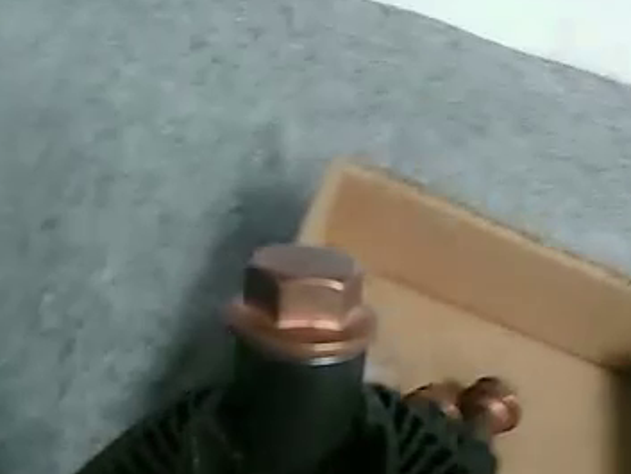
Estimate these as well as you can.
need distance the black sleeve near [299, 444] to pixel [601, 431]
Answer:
8.7 in
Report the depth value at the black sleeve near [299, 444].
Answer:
4.4 in
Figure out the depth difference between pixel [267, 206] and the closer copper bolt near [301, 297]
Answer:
8.5 in
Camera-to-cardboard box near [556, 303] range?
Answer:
11.7 in
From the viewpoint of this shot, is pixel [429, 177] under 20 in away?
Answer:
yes
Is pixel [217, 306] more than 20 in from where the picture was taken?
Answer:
no
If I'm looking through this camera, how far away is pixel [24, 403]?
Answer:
9.0 in
